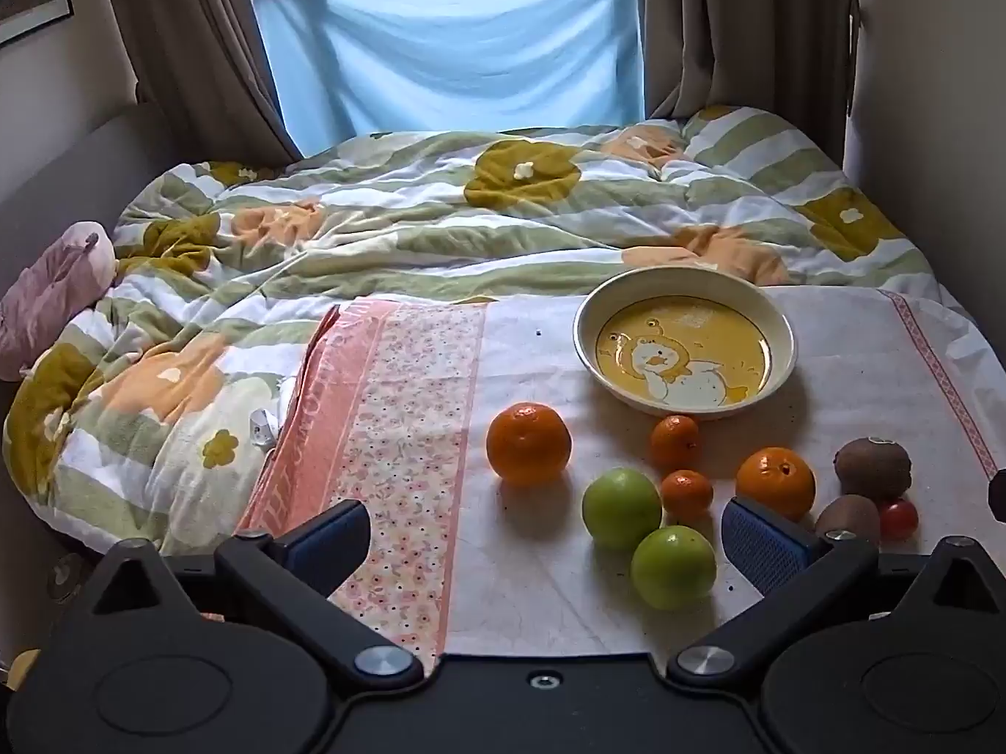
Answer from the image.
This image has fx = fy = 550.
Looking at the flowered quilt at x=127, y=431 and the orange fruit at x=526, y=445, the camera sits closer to the orange fruit.
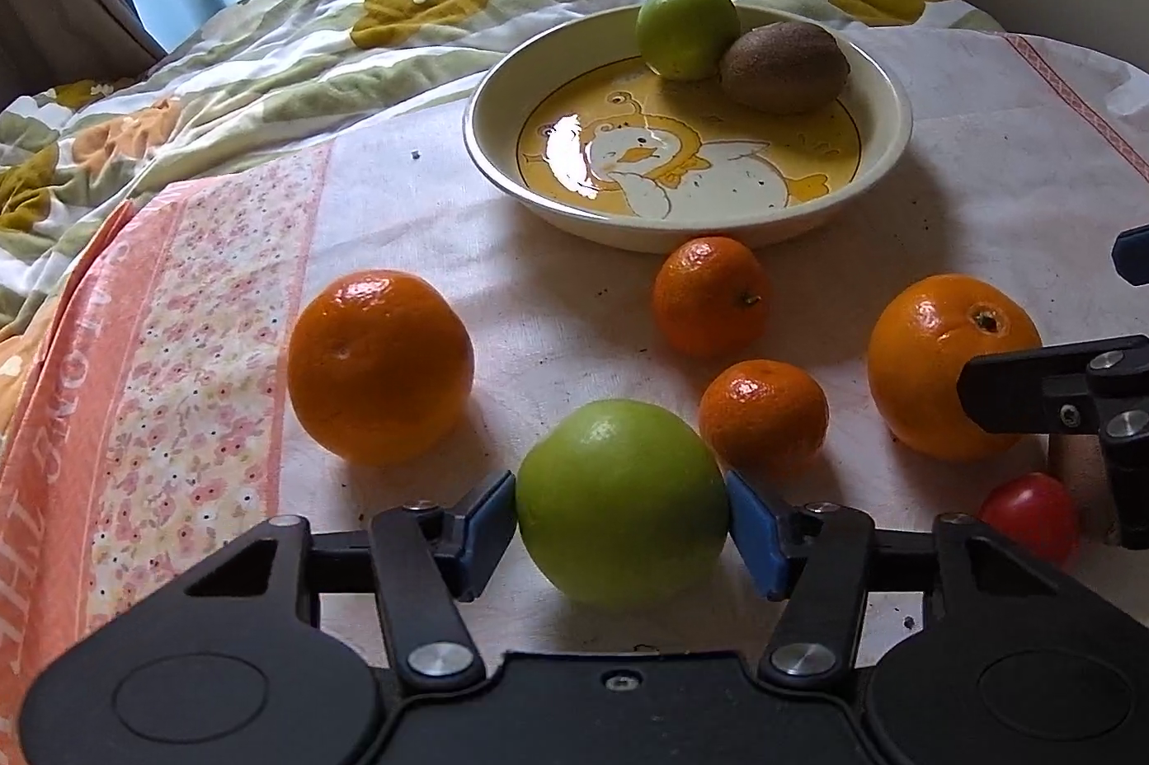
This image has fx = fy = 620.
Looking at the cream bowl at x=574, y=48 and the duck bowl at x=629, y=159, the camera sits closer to the duck bowl.
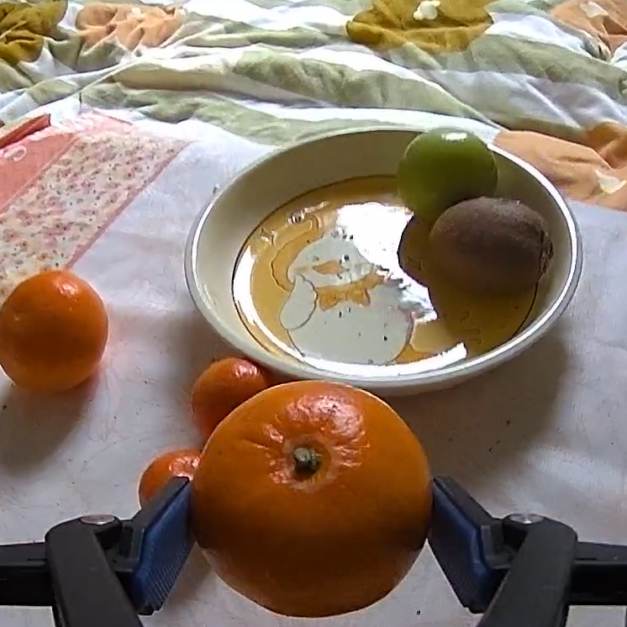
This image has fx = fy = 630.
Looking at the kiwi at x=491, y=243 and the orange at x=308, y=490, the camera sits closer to the orange.
